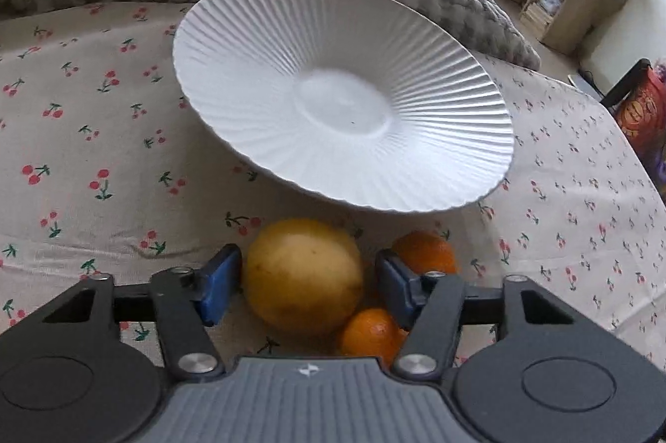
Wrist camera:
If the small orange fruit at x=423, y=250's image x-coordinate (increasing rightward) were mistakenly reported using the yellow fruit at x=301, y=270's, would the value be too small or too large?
too small
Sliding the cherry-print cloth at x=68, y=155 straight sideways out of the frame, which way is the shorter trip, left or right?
left
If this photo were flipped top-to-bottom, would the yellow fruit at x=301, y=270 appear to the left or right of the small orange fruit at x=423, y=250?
left
